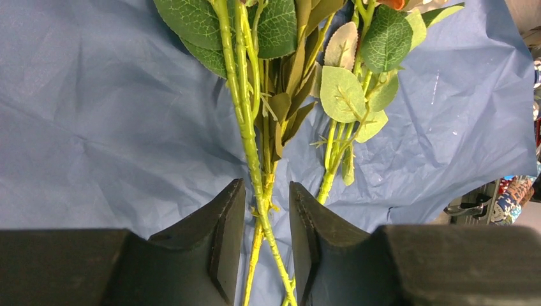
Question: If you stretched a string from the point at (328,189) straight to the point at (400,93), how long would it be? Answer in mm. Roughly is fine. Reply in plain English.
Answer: The distance is about 105 mm.

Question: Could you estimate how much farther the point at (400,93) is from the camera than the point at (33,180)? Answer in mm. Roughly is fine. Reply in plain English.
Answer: Something like 121 mm.

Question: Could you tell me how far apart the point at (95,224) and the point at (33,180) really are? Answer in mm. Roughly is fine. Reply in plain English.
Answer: Roughly 32 mm in a straight line.

